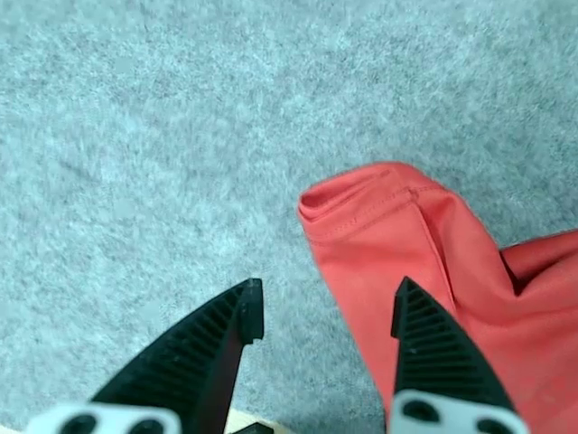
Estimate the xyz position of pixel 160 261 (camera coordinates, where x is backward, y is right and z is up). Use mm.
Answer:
(-228, -66, -27)

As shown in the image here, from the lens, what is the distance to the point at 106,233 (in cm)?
22.3

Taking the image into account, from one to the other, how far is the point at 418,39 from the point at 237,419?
0.797 ft

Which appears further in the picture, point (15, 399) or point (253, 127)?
point (15, 399)

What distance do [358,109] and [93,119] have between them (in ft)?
0.43

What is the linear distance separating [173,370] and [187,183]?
13.6 cm

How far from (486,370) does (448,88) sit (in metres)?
0.15

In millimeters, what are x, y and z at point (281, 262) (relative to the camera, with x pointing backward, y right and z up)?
(-228, 1, -27)

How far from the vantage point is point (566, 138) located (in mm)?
205

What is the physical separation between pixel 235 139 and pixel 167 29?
0.06m

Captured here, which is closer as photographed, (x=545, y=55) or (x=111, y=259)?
(x=545, y=55)

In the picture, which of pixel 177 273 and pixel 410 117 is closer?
pixel 410 117

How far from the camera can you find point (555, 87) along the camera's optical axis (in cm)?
19.7

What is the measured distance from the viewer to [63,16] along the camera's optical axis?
188 mm

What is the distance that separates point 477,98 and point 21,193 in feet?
0.77

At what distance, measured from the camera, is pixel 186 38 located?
0.19 m

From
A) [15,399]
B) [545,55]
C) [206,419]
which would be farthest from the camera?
[15,399]

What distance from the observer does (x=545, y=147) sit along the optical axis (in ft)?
0.68

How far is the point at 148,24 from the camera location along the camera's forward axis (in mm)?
189

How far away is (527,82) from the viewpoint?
19.6 centimetres

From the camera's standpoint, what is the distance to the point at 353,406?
0.26m

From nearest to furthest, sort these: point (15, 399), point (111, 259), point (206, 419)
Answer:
point (206, 419)
point (111, 259)
point (15, 399)

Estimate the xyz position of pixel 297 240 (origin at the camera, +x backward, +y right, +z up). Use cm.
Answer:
(-22.3, 1.0, -1.5)
